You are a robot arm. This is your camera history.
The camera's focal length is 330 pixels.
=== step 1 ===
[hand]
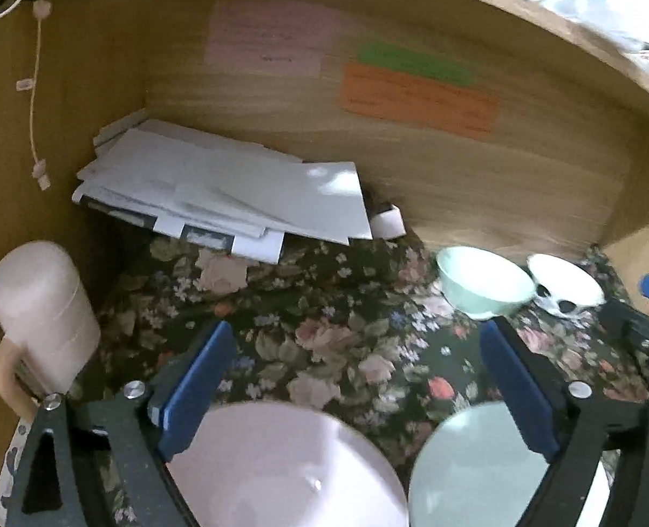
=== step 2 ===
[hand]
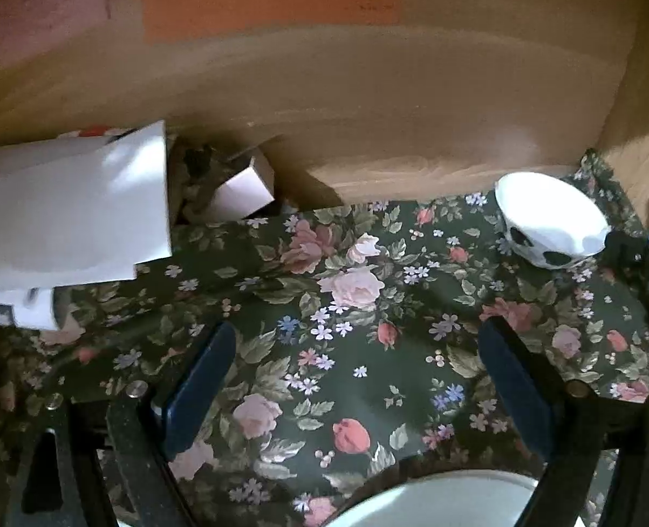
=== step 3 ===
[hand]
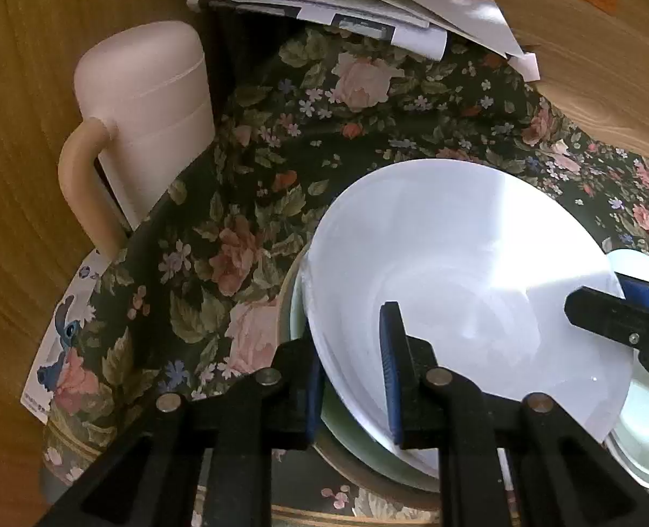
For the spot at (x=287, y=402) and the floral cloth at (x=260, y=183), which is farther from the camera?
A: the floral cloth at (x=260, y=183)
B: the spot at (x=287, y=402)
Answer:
A
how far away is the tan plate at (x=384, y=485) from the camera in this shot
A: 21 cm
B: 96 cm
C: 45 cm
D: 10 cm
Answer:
D
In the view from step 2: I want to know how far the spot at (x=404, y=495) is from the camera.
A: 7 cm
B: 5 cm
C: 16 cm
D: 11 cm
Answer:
C
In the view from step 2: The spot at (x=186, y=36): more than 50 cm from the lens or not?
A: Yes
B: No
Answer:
B
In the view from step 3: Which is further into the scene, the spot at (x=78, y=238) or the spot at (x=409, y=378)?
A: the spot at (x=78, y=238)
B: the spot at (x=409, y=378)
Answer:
A
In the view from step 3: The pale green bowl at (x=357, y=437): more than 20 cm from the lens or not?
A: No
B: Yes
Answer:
A
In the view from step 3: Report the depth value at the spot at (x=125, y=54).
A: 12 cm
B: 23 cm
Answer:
A
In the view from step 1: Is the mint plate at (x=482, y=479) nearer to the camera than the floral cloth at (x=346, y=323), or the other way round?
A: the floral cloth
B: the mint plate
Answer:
B
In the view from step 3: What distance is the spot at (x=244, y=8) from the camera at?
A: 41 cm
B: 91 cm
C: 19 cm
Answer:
C
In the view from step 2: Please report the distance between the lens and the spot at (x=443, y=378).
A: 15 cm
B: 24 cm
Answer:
B
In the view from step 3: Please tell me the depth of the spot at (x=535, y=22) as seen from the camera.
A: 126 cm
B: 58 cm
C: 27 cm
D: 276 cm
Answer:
C
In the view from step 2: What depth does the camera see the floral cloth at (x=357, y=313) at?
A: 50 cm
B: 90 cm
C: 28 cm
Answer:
C
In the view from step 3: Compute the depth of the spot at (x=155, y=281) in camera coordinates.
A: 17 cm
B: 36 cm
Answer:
A
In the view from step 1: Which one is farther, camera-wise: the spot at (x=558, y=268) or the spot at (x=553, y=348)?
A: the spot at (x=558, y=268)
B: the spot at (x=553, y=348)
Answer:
A
